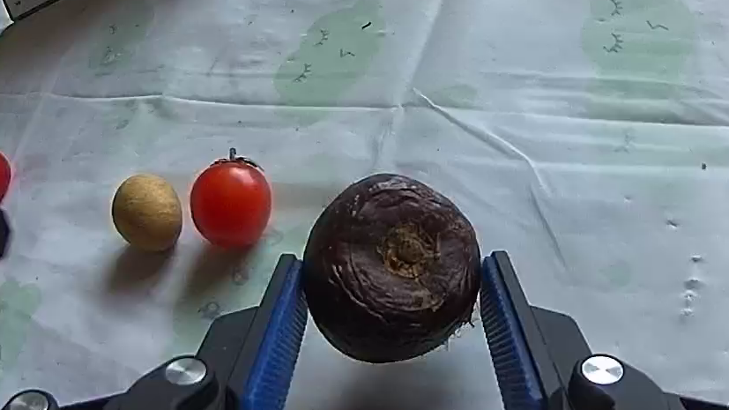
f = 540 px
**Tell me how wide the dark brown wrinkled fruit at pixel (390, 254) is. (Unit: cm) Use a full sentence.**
The real-world width of the dark brown wrinkled fruit at pixel (390, 254) is close to 3.8 centimetres.

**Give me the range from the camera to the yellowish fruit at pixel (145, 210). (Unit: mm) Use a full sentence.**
In this image, the depth of the yellowish fruit at pixel (145, 210) is roughly 166 millimetres.

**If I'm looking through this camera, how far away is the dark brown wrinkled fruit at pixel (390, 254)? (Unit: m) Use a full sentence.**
The dark brown wrinkled fruit at pixel (390, 254) sits 0.113 metres from the camera.

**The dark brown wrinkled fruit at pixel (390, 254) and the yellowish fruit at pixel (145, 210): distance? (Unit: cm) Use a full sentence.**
The dark brown wrinkled fruit at pixel (390, 254) and the yellowish fruit at pixel (145, 210) are 9.8 centimetres apart.

